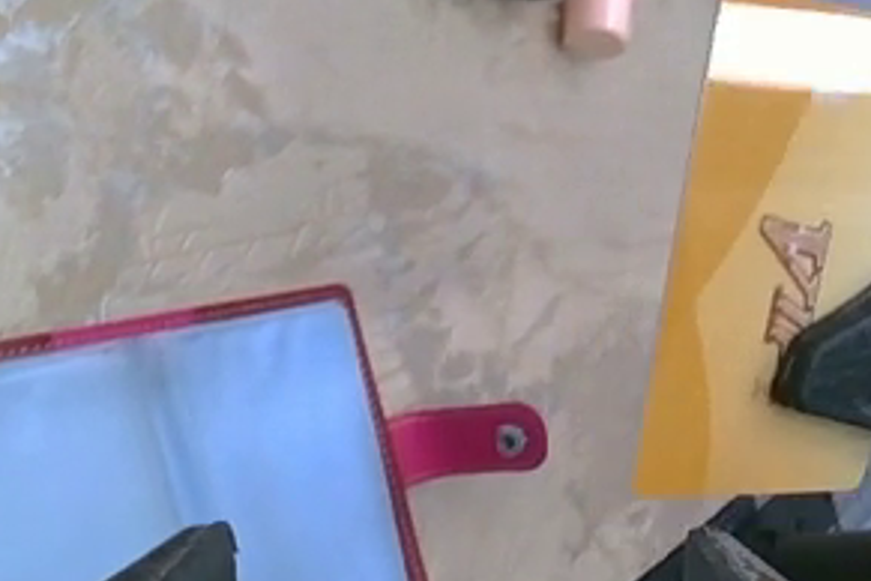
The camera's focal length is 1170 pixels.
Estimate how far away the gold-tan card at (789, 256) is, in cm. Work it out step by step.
Real size ~ 8.3 cm
Edge pixels: (736, 492), (844, 13)
Size in pixels = sqrt((844 - 736)**2 + (492 - 13)**2) = 491 px
Depth = focal length * real size / size in pixels = 1170 * 8.3 / 491 = 19.8 cm
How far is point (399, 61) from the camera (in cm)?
37.1
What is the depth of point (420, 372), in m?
0.36
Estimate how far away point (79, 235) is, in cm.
26.5
